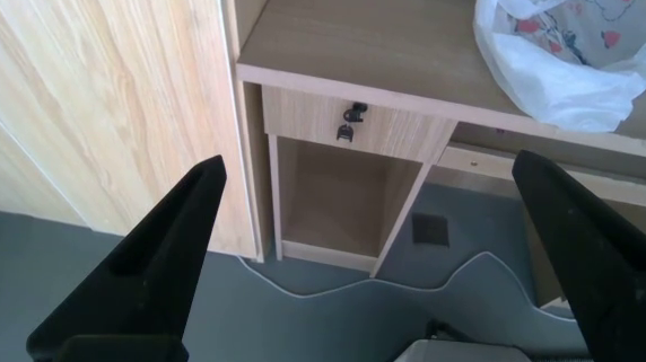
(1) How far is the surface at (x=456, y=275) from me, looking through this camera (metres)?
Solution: Its depth is about 1.094 metres.
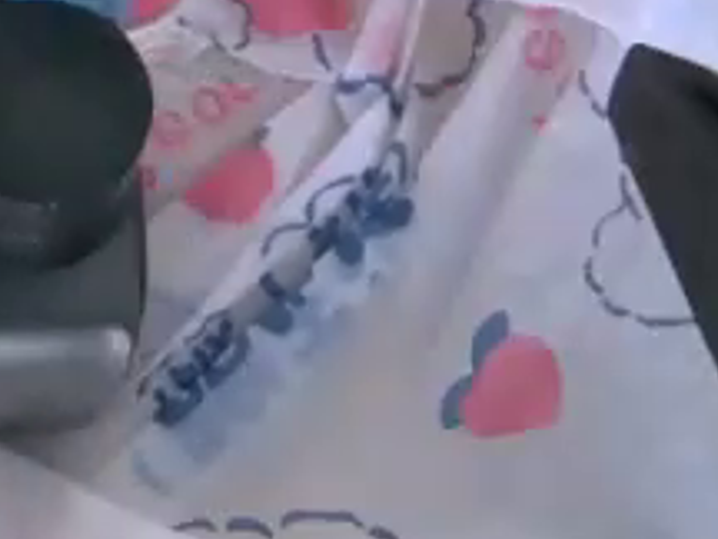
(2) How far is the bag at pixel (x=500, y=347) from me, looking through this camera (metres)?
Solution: Its depth is about 0.282 metres.
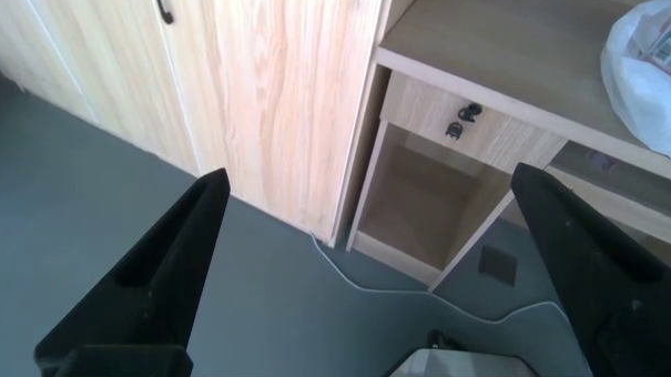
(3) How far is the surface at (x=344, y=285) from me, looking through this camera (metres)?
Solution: Its depth is about 1.048 metres.
